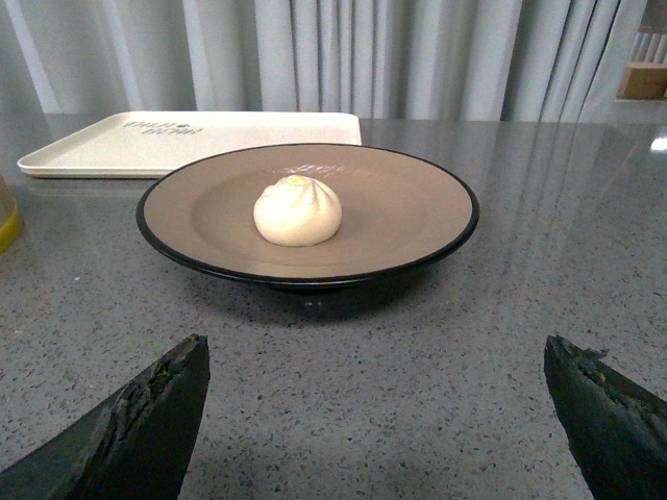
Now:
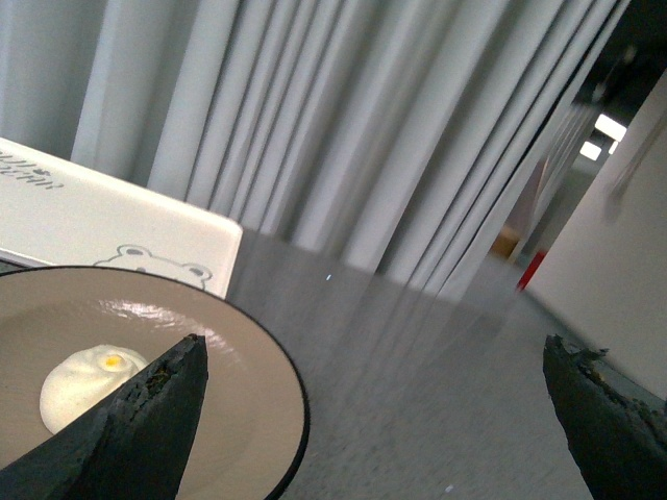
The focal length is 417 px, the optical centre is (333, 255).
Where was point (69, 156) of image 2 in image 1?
[196, 108]
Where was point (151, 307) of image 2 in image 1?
[308, 166]
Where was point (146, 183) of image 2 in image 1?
[261, 108]
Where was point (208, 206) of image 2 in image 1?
[320, 109]
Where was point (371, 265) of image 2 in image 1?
[494, 112]
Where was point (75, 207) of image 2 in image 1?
[217, 139]
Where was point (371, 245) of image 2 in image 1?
[489, 90]
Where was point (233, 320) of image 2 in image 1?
[379, 156]
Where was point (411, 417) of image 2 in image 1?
[577, 210]
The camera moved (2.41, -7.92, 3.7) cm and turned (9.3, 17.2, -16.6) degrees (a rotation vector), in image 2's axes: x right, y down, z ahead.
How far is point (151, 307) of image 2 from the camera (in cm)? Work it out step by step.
In image 1: (308, 166)
Lens distortion: small
Without the rotation = (308, 166) rotated by (-9.3, -17.2, 16.6) degrees = (198, 209)
Disparity in y = 209 − 307 = -98 px
Pixels from centre = 209 − 255 = -46 px
Depth = (focal length × move down − pixels from centre × move ahead) ÷ disparity = (417 × (-7.92) − (-46) × 3.7) ÷ (-98) = (-3302.64 − (-170.2)) ÷ (-98) = -3132.44 ÷ (-98) = 32.0 cm
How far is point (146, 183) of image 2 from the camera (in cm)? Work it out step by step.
In image 1: (261, 108)
Lens distortion: small
Without the rotation = (261, 108) rotated by (-9.3, -17.2, 16.6) degrees = (169, 138)
Disparity in y = 138 − 183 = -45 px
Pixels from centre = 138 − 255 = -117 px
Depth = (focal length × move down − pixels from centre × move ahead) ÷ disparity = (417 × (-7.92) − (-117) × 3.7) ÷ (-45) = (-3302.64 − (-432.9)) ÷ (-45) = -2869.74 ÷ (-45) = 63.8 cm
